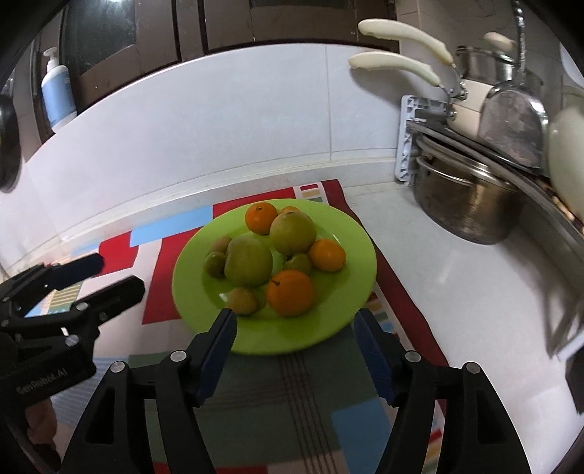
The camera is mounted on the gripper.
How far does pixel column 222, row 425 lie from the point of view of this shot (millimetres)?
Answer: Depth: 127 mm.
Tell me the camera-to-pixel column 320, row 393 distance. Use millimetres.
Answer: 145 mm or so.
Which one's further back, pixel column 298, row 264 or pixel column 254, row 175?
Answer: Pixel column 254, row 175 sits farther back.
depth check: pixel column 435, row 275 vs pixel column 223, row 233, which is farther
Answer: The more distant is pixel column 223, row 233.
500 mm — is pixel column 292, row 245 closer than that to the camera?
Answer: yes
